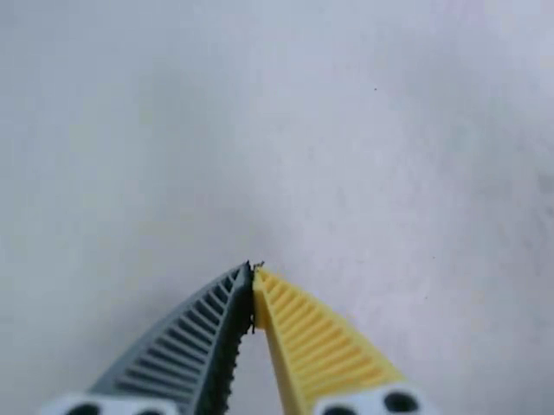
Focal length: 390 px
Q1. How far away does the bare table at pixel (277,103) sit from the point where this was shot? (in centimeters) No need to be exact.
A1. 20

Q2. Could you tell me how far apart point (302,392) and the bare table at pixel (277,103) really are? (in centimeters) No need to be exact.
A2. 15

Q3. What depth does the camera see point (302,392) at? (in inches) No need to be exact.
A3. 3

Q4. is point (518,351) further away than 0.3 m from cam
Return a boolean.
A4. false

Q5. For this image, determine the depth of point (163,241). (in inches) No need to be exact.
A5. 7

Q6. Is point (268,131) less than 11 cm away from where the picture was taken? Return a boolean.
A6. false

